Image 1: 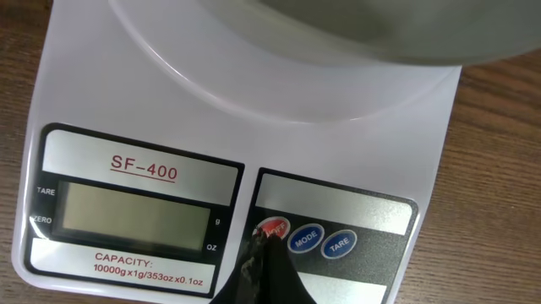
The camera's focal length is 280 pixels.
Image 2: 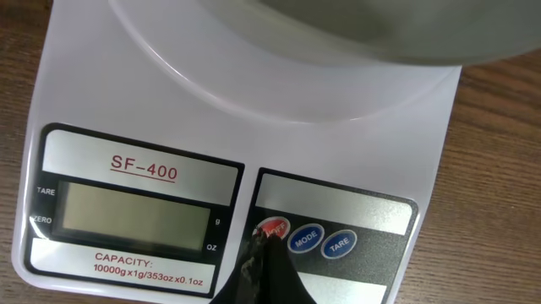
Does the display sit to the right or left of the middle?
left

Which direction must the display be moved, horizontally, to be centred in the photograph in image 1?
right

